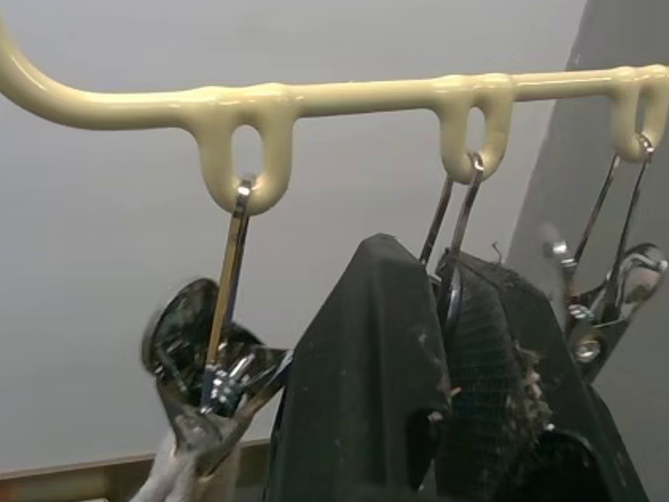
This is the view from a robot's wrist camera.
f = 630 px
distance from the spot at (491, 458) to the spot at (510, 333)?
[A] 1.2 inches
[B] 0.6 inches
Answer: [B]
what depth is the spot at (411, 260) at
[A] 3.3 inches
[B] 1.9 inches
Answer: [A]
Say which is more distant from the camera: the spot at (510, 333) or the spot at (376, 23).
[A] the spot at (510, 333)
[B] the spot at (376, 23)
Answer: [B]
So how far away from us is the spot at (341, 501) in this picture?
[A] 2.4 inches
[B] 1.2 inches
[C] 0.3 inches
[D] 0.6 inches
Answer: [A]
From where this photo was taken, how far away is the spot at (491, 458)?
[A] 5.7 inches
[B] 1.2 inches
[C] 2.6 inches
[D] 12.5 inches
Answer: [C]
